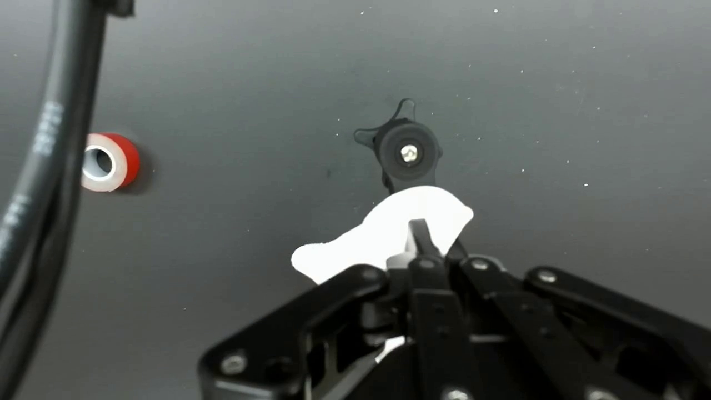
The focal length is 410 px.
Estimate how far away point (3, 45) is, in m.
0.36
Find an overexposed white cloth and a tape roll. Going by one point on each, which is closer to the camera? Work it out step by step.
Overexposed white cloth: at (452, 215), depth: about 15.9 cm
Tape roll: at (109, 174), depth: about 36.6 cm
Depths: 15.9 < 36.6
Closer: overexposed white cloth
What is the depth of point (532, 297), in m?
0.10
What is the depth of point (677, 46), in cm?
38.7
